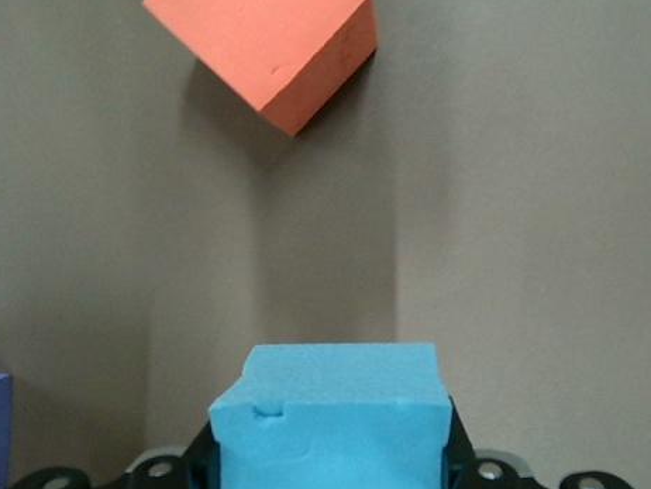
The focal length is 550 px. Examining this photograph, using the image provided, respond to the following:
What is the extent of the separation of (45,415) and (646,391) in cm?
29.4

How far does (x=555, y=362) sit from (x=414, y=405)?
154mm

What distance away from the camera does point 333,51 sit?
0.211 metres

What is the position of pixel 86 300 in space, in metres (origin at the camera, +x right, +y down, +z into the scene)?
(-0.117, 0.028, 0.279)

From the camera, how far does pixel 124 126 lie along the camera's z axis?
27.1 cm

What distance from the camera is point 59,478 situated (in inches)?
4.48

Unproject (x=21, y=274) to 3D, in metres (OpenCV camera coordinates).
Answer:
(-0.149, 0.015, 0.282)

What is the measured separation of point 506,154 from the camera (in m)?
0.249

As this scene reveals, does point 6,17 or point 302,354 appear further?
point 6,17

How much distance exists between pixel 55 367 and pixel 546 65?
279 millimetres

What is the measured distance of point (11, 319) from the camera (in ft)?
0.932

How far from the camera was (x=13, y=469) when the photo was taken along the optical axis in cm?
28.9

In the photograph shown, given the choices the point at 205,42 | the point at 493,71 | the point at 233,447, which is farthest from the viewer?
the point at 493,71

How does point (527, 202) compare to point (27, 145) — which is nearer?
point (527, 202)

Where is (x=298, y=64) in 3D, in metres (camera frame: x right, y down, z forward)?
(-0.010, -0.065, 0.198)

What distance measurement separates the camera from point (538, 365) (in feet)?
0.826

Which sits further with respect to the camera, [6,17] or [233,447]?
[6,17]

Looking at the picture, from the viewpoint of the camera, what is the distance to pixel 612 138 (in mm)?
242

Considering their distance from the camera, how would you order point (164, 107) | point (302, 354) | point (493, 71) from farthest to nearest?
point (164, 107), point (493, 71), point (302, 354)

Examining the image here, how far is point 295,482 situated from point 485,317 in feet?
0.491

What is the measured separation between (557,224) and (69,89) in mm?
242

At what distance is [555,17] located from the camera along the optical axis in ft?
0.794

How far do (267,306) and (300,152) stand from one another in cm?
7.5
